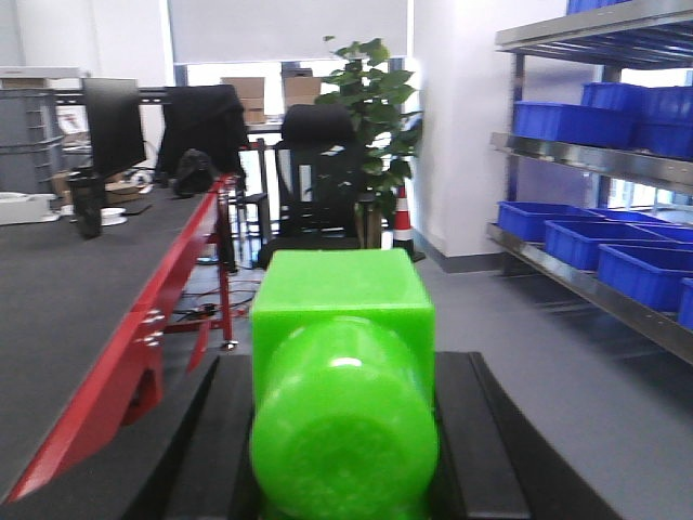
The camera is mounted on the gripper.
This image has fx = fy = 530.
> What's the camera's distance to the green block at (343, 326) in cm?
about 9 centimeters
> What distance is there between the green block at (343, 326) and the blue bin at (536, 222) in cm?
about 275 centimeters
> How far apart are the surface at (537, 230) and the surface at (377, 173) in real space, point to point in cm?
about 94 centimeters
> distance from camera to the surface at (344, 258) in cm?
about 12 centimeters
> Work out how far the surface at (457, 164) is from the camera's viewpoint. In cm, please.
about 297 centimeters
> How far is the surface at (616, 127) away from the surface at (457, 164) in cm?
about 83 centimeters
